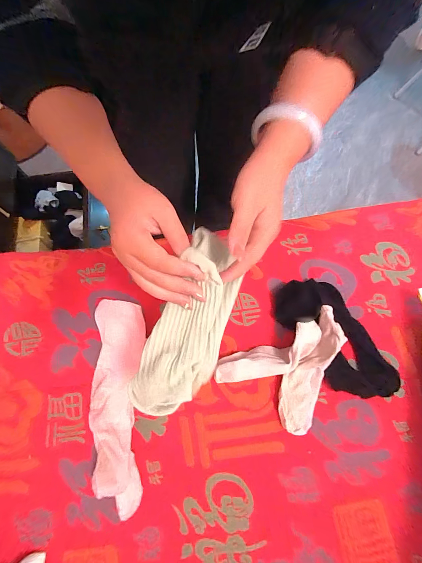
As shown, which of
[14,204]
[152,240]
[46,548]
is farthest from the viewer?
[14,204]

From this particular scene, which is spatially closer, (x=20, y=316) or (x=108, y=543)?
(x=108, y=543)

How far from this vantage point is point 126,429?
0.354m

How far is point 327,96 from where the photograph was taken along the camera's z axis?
0.248 metres

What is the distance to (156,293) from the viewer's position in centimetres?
26.3

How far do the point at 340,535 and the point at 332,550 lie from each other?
2.1 cm

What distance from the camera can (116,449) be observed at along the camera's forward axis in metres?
0.338

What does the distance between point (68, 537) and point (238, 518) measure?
229mm

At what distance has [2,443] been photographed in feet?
1.264

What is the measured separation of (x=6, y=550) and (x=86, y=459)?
0.467ft

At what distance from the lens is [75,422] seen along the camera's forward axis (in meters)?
0.384

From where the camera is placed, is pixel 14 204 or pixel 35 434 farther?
pixel 14 204

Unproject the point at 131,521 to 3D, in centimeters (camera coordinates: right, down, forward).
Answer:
(-10.7, 32.5, 35.4)

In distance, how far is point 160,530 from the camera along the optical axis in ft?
1.160

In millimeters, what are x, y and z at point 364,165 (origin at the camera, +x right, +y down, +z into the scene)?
(697, -526, 1193)

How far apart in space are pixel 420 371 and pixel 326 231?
261mm

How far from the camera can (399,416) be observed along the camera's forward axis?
38.4 centimetres

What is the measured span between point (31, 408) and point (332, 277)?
51.9 cm

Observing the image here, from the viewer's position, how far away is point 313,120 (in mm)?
250

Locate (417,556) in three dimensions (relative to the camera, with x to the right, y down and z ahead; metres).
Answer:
(0.272, 0.361, 0.345)

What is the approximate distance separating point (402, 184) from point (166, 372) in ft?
4.351

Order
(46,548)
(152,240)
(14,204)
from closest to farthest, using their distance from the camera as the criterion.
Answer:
(152,240)
(46,548)
(14,204)

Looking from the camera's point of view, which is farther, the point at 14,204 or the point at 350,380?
the point at 14,204
